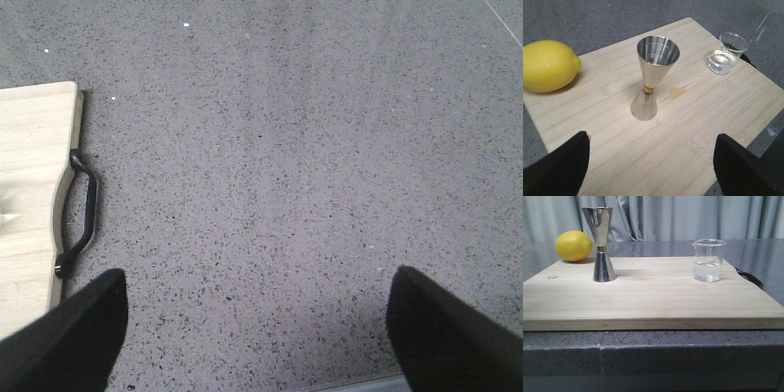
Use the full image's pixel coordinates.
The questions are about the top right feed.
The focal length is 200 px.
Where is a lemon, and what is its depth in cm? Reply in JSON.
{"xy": [549, 66], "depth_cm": 25.3}
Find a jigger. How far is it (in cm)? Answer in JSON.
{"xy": [651, 77], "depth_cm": 23.1}
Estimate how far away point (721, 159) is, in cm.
10.3
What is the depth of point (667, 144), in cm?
27.5
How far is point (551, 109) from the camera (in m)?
0.277
